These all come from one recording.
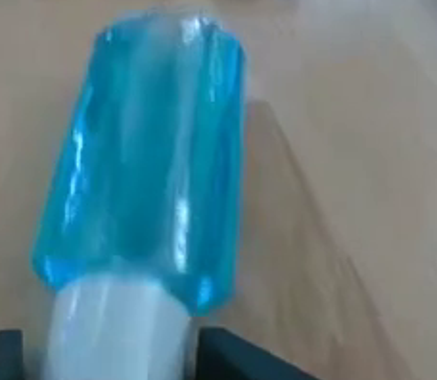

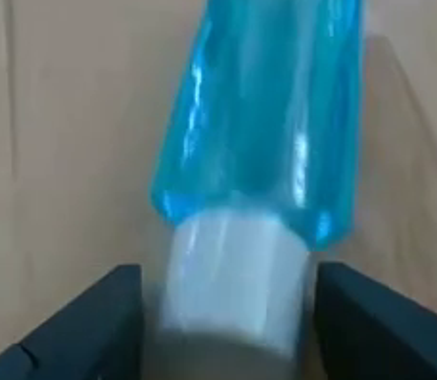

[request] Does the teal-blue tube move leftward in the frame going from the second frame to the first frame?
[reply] yes
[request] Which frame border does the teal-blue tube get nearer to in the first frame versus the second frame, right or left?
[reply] left
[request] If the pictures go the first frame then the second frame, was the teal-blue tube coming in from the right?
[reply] no
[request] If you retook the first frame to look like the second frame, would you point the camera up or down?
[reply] down
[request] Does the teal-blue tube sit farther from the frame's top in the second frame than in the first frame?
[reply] no
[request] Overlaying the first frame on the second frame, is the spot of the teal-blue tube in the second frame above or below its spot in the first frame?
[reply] above
